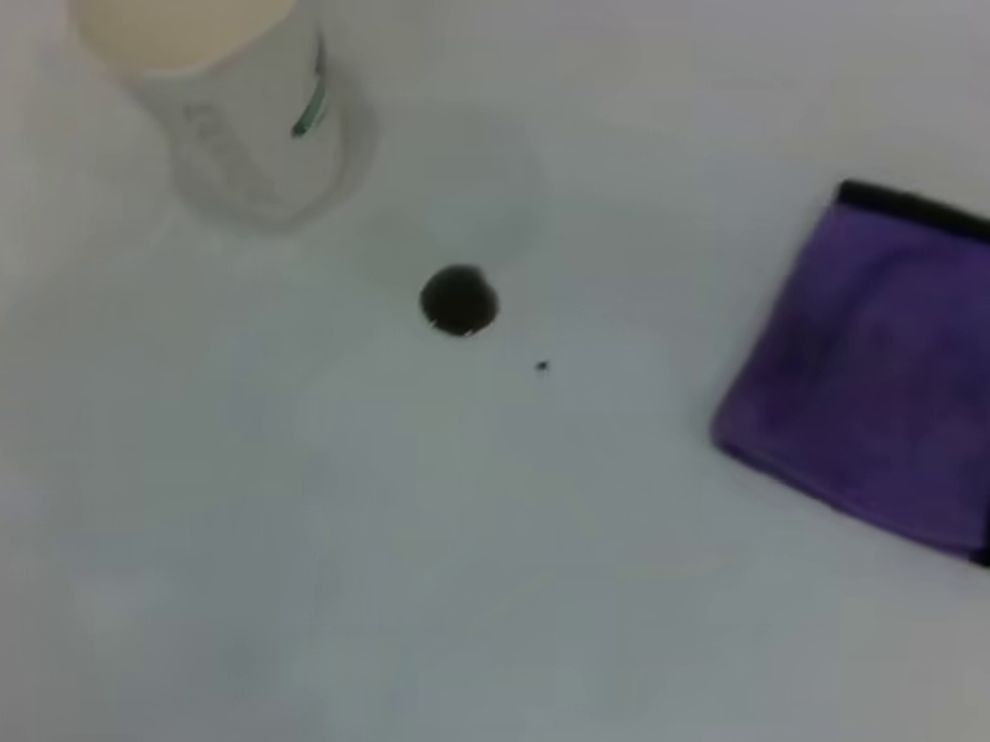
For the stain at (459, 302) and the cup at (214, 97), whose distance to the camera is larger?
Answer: the stain
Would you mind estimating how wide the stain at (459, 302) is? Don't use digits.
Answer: three centimetres
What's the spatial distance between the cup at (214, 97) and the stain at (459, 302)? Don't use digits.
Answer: thirteen centimetres
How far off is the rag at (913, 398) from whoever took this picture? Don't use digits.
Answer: forty-seven centimetres
